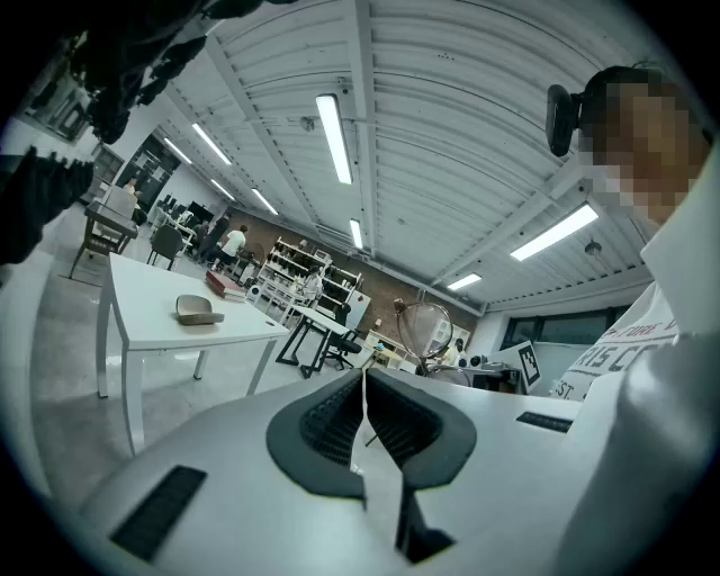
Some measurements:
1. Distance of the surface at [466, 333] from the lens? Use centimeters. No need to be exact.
It's 455 cm away.
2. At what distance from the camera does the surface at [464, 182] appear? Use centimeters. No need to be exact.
Approximately 169 cm.
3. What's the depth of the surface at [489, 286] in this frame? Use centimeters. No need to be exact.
Close to 357 cm.
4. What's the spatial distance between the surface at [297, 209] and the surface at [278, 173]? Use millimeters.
I get 1459 mm.
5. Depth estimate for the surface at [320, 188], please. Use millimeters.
Roughly 3311 mm.
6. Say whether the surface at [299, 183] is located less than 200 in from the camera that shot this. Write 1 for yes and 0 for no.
1
